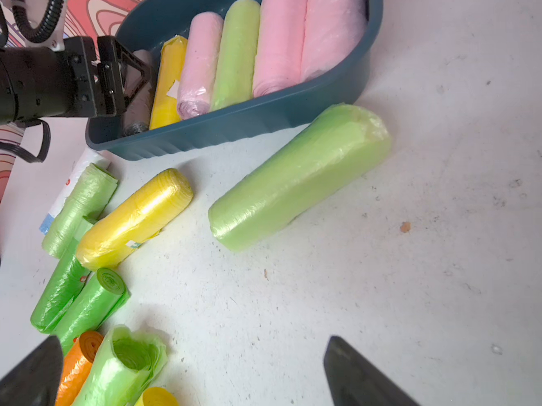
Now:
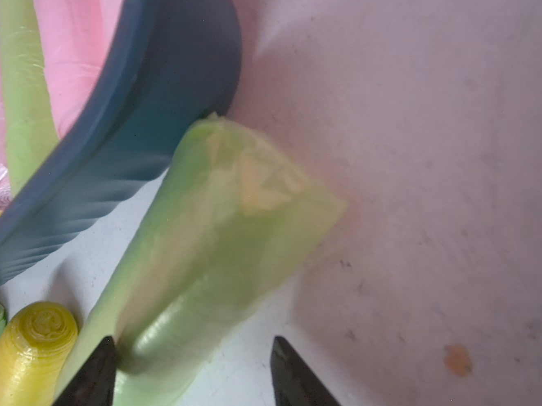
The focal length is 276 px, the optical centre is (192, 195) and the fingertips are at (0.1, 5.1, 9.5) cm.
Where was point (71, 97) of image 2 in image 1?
[276, 71]
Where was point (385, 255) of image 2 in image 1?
[392, 187]
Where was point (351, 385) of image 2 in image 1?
[358, 233]
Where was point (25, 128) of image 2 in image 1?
[235, 75]
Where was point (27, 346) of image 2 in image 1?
[176, 183]
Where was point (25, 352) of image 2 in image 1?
[175, 185]
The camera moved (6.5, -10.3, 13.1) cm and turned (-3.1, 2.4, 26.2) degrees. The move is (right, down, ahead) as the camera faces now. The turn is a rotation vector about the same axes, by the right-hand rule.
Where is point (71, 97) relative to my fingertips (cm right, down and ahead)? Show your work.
In image 1: (276, 71)
Lens distortion: small
With the camera's turn undone = (276, 71) rotated by (3.1, -2.4, -26.2) degrees = (198, 31)
Disparity in x = 198 - 71 = 127 px
Pixels from centre = 198 - 192 = 6 px
Depth = (focal length × move right - pixels from centre × move ahead) / disparity = (276 × 6.5 - 6 × 13.1) / 127 = (1794 - 78.6) / 127 = 1715.4 / 127 = 13.5 cm
Right of the camera ≈ -5.9 cm
Down from the camera ≈ -4.5 cm
From the fingertips = (right, down, depth) - fingertips = (-5.9, -4.5, 13.5) - (0.1, 5.1, 9.5) = (-6.0, -9.6, 4.0) cm
Between the fingers? no
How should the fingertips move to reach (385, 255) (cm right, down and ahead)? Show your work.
In image 1: (392, 187)
Lens distortion: small
With the camera's turn undone = (392, 187) rotated by (3.1, -2.4, -26.2) degrees = (351, 89)
Disparity in y = 89 - 255 = -166 px
Pixels from centre = 89 - 195 = -106 px
Depth = (focal length × move down - pixels from centre × move ahead) / disparity = (276 × (-10.3) - (-106) × 13.1) / (-166) = (-2842.8 - (-1388.6)) / (-166) = -1454.2 / (-166) = 8.8 cm
Right of the camera = (x - centre x) × depth / focal length = (385 - 192) × 8.8 / 276 = 6.2 cm
Down from the camera = (y - centre y) × depth / focal length = (255 - 195) × 8.8 / 276 = 1.9 cm
From the fingertips = (right, down, depth) - fingertips = (6.2, 1.9, 8.8) - (0.1, 5.1, 9.5) = (6.1, -3.2, -0.7) cm
Between the fingers? no
